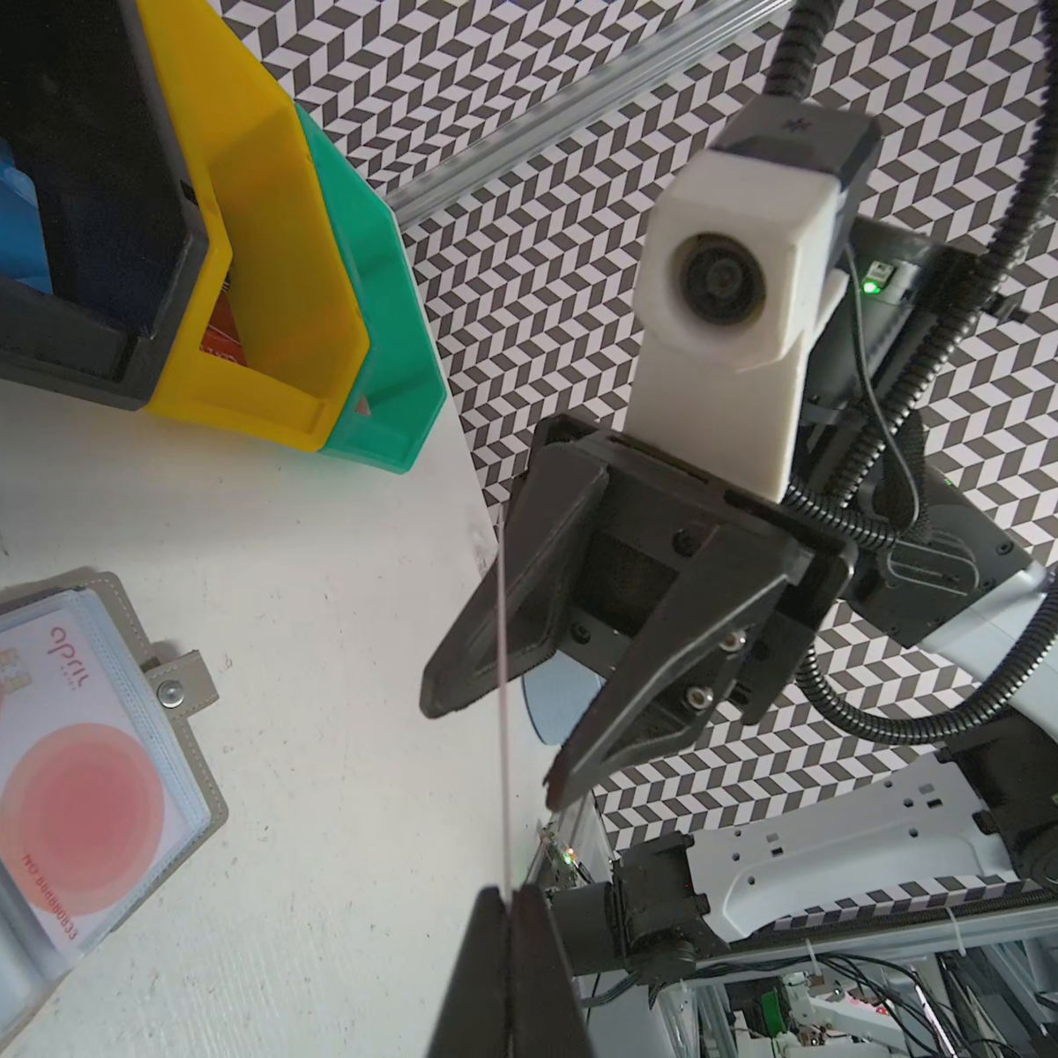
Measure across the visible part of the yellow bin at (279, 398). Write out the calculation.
Actual size ≈ 18.7 cm
Opposite edges: (250, 52), (260, 436)
Size in the image = √((260 − 250)² + (436 − 52)²) = 384 px
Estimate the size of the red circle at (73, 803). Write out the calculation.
Actual size ≈ 5.3 cm
Opposite edges: (38, 742), (126, 894)
Size in the image = √((126 − 38)² + (894 − 742)²) = 176 px
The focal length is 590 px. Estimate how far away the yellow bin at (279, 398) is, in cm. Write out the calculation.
Depth = focal length × actual size ÷ size in the image = 590 × 18.7 ÷ 384 = 28.7 cm
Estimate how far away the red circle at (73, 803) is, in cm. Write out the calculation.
Depth = focal length × actual size ÷ size in the image = 590 × 5.3 ÷ 176 = 17.8 cm
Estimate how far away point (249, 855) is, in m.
0.254
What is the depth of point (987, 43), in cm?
63.7
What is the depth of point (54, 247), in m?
0.228
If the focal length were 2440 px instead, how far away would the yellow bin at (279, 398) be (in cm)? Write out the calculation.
Depth = focal length × actual size ÷ size in the image = 2440 × 18.7 ÷ 384 = 118.8 cm
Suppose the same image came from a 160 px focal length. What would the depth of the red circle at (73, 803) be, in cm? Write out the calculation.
Depth = focal length × actual size ÷ size in the image = 160 × 5.3 ÷ 176 = 4.8 cm
